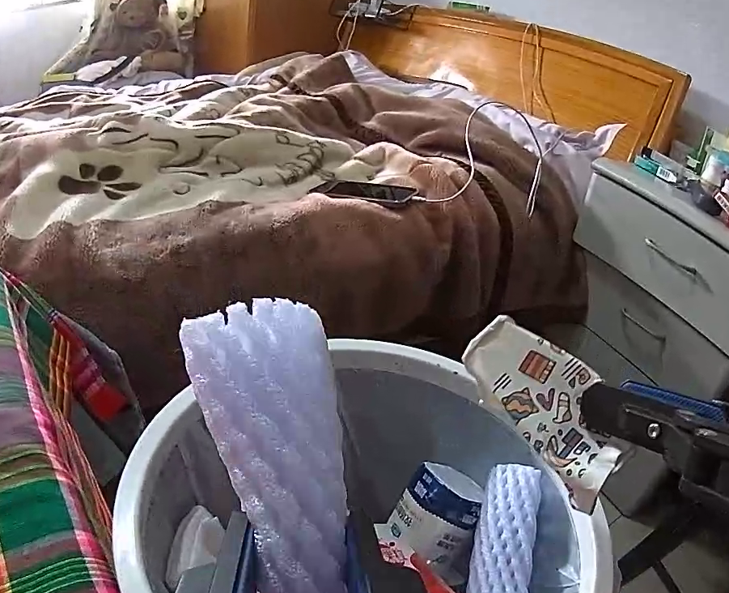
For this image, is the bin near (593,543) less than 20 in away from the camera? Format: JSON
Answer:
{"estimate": true}
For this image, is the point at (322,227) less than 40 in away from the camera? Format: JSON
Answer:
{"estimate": true}
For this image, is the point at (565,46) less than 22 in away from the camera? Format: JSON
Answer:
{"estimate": false}
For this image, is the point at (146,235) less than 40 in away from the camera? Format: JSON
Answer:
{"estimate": true}
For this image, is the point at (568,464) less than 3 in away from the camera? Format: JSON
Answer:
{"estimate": false}
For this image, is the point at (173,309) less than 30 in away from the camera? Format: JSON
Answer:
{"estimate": true}
